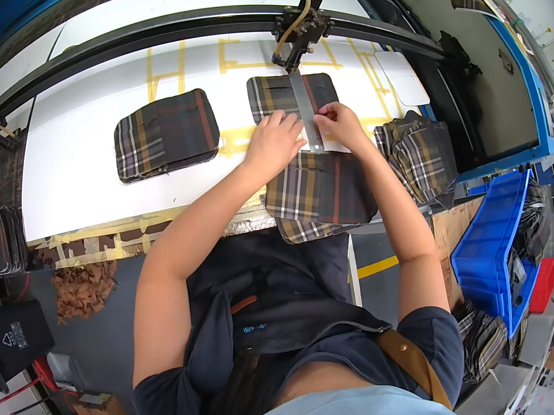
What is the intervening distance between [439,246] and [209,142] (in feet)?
2.079

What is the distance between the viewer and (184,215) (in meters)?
0.339

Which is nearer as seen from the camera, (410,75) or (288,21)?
(288,21)

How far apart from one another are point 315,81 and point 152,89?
0.361 meters

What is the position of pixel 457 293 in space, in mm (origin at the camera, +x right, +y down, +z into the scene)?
(553, 266, 523)

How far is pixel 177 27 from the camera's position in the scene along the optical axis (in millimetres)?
277

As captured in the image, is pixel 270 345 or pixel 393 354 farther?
pixel 270 345

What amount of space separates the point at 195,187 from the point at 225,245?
1.007 feet

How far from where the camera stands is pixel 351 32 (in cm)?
36.6

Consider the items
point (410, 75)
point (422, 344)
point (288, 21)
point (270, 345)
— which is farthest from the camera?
point (410, 75)

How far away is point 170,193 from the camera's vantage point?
1.267ft

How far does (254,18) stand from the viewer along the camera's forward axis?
1.010ft

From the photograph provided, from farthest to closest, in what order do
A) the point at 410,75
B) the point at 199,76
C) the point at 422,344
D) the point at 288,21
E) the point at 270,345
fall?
1. the point at 410,75
2. the point at 199,76
3. the point at 288,21
4. the point at 270,345
5. the point at 422,344

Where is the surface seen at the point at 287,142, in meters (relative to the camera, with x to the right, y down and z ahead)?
(0.018, -0.114, 0.399)

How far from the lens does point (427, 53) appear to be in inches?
16.85

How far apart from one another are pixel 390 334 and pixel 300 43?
0.491m

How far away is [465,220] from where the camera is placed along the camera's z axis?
57.4 cm

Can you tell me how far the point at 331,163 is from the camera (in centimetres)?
44.4

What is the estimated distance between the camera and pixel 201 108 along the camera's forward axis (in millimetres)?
397

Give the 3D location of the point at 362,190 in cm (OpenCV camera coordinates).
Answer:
(17.4, -3.4, 45.5)

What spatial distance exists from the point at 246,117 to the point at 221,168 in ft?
0.381

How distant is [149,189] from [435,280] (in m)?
0.511
